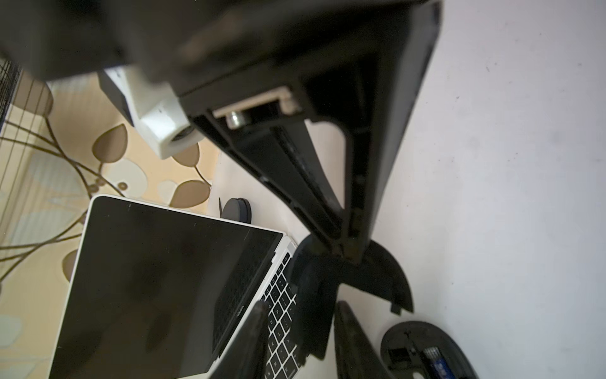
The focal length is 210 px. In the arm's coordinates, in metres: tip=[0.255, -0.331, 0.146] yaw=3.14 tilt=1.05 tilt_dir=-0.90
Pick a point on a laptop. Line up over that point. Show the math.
Laptop: pixel (173, 274)
Going straight down, the gripper lands at: (305, 307)
Offset right in the picture ≈ -0.226 m
Offset up in the picture ≈ 0.000 m
Picture right, in the arm's axes = (cos(yaw), sin(yaw)) = (cos(3.14), sin(3.14)) = (-1.000, 0.002)
Picture up, in the arm's axes = (-sin(yaw), cos(yaw)) = (-0.002, -1.000)
Move = offset right · picture right + offset up · picture up = -0.226 · (-1.000, 0.002) + 0.000 · (-0.002, -1.000) = (0.226, 0.000) m
Goal = tip + move = (0.255, -0.331) + (0.226, 0.000) = (0.481, -0.331) m
Length of the move = √(0.226² + 0.000²) = 0.226 m
Lined up before moving (within 0.02 m)? 0.226 ≥ 0.02, so no
